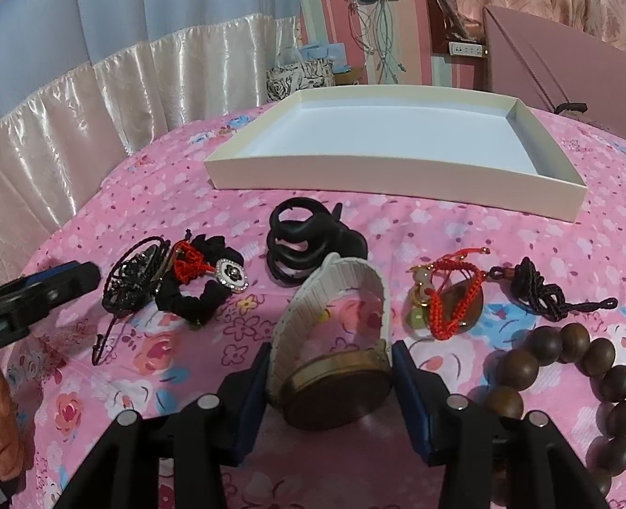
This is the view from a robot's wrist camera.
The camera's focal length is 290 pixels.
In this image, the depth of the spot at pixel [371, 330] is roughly 132 millimetres.
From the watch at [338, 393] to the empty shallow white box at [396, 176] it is 157 millimetres.
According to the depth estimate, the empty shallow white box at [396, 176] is 196 millimetres from the camera.
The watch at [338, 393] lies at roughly 89 millimetres from the camera.
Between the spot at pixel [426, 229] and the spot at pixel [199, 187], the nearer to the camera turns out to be the spot at pixel [426, 229].
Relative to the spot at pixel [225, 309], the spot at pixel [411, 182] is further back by 35 millimetres.
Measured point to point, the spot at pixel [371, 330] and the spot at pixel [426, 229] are 82 millimetres apart.
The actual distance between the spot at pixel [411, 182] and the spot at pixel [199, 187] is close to 212 millimetres.
